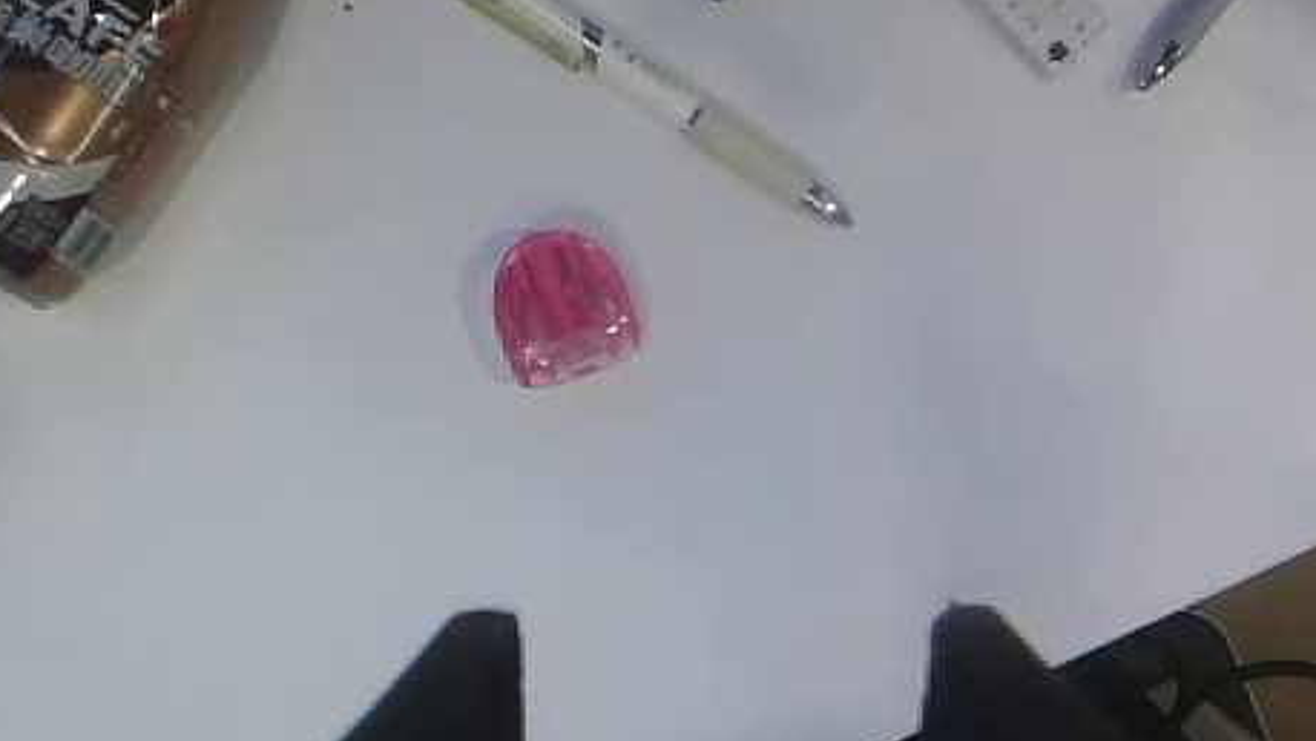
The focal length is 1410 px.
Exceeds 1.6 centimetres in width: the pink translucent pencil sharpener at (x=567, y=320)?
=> yes
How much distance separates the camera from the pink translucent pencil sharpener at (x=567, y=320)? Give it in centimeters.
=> 38.4
